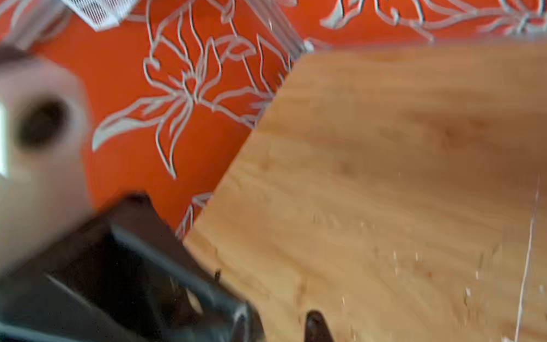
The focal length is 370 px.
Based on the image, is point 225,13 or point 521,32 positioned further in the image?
point 225,13

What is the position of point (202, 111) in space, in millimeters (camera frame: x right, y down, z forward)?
(-153, -125, 789)

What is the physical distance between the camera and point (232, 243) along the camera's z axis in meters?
0.66

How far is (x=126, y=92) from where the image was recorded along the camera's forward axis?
687mm

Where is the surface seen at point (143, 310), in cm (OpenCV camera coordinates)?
(-6.3, 6.2, 19.0)

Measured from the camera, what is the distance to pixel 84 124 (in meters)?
0.14

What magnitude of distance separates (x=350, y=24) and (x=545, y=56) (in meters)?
0.36

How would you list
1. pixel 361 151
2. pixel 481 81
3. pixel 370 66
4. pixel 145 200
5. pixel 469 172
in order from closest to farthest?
pixel 145 200 < pixel 469 172 < pixel 481 81 < pixel 361 151 < pixel 370 66

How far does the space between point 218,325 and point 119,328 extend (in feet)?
0.15

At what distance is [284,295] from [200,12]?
54.5cm

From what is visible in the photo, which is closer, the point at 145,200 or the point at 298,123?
the point at 145,200

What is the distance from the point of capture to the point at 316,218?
56.6 centimetres

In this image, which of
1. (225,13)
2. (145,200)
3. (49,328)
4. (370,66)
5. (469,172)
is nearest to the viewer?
(49,328)

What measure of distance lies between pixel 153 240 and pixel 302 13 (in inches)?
27.78

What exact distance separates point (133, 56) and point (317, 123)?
0.37 metres

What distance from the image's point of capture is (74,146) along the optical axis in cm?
14.5

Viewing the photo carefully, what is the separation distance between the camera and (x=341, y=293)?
0.48 metres

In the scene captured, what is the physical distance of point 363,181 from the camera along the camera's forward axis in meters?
0.54

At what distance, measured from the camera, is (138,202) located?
203 millimetres

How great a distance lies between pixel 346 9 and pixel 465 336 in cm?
54.6

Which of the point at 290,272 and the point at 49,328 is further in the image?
the point at 290,272

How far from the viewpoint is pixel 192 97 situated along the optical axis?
0.77 metres

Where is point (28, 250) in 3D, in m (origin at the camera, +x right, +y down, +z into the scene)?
(-0.106, 0.031, 0.166)
